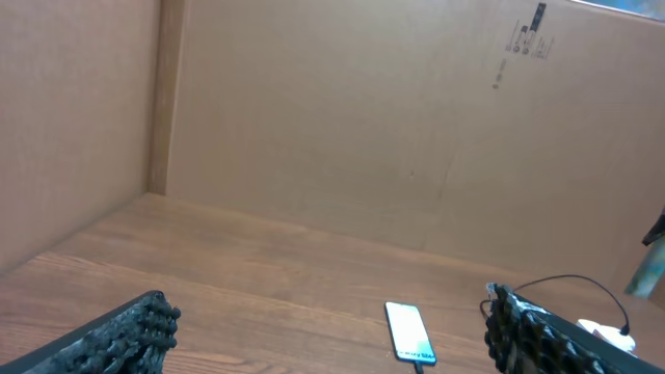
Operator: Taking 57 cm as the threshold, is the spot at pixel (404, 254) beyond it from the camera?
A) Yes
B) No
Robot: A
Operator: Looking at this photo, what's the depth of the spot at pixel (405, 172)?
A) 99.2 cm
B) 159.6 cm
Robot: A
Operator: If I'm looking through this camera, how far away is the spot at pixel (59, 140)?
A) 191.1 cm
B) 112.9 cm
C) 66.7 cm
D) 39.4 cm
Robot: C
